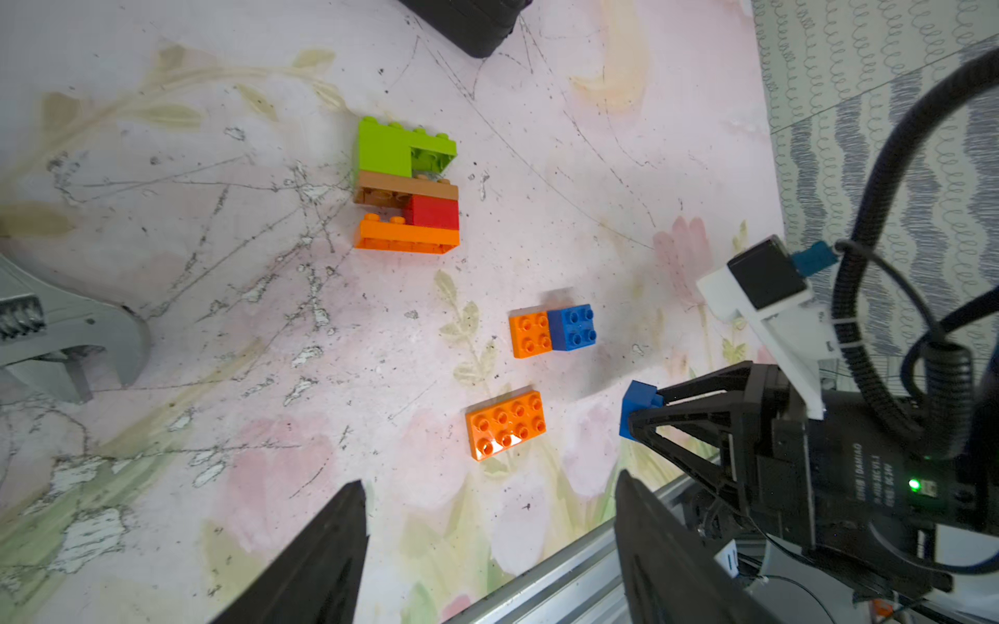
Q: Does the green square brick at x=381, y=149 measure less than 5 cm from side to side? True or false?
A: True
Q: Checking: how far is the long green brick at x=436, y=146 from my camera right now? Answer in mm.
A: 231 mm
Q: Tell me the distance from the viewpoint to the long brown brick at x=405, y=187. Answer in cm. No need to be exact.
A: 22 cm
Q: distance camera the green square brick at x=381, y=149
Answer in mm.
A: 214 mm
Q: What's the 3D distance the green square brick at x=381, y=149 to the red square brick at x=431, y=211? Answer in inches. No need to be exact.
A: 2 in
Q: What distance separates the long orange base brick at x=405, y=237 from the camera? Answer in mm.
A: 218 mm
